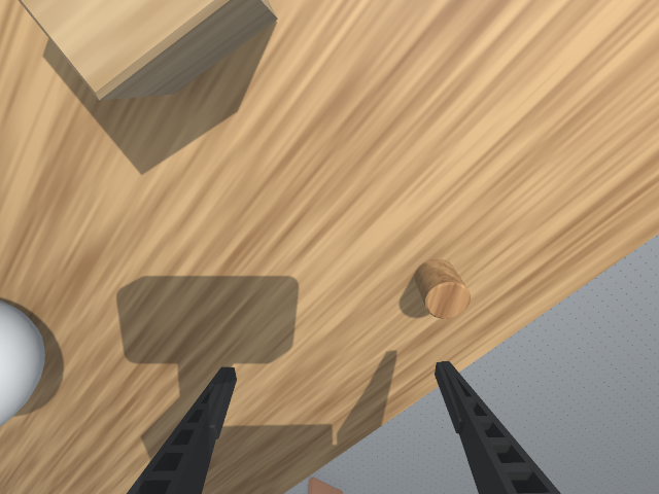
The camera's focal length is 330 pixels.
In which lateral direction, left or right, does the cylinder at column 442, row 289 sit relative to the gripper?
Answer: Right
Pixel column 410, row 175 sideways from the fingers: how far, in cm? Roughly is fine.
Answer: 3 cm right
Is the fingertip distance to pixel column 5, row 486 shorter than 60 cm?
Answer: Yes
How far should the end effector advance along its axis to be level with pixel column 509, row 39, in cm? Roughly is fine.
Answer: 4 cm
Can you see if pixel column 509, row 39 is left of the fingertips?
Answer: No
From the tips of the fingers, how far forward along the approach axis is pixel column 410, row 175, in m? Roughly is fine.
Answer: 0.04 m
